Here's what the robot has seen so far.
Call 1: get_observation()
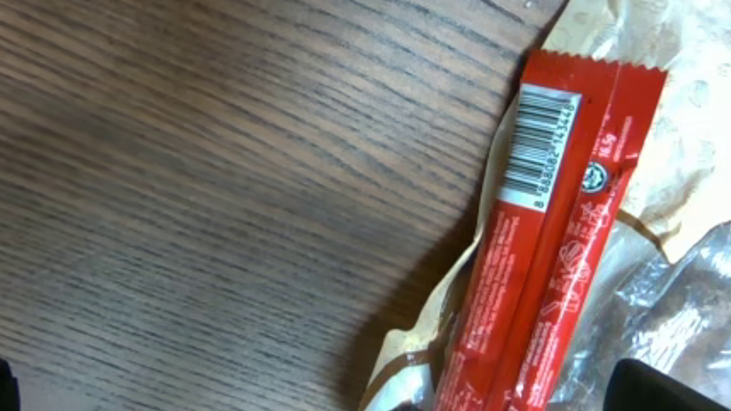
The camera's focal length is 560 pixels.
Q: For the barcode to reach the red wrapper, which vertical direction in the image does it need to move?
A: down
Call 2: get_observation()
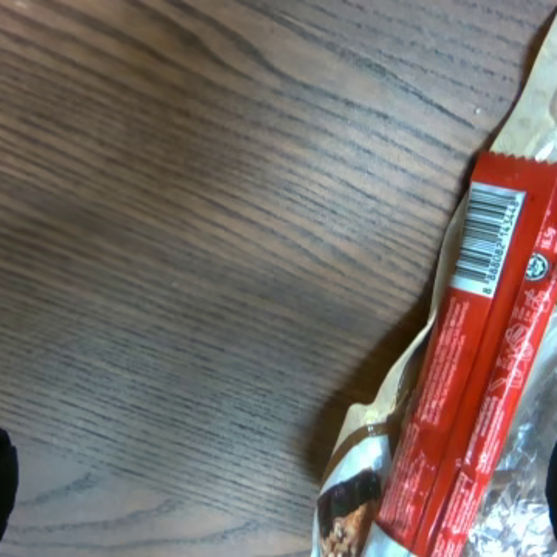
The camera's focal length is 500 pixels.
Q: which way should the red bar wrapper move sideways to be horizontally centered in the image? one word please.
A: left
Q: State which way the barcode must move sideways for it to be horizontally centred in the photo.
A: left
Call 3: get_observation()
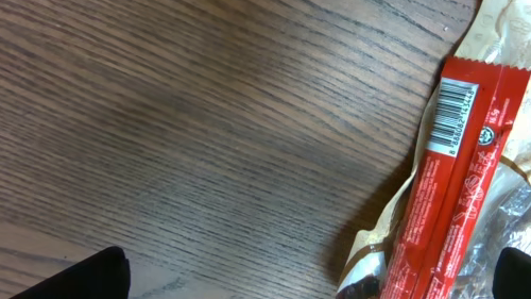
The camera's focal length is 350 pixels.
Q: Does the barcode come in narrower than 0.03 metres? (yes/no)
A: yes
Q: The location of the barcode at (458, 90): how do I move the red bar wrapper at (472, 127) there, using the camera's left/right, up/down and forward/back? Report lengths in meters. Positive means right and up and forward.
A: (-0.004, +0.016, +0.004)
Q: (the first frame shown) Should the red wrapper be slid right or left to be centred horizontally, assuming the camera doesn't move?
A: left
